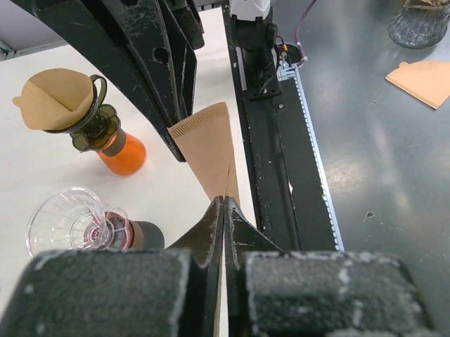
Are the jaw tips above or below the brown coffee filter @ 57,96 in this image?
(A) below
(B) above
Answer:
(A)
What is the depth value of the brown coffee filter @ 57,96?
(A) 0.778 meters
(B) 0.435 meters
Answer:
(B)
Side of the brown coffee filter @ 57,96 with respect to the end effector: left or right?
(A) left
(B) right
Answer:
(A)
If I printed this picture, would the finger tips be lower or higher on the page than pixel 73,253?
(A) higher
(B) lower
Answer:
(A)
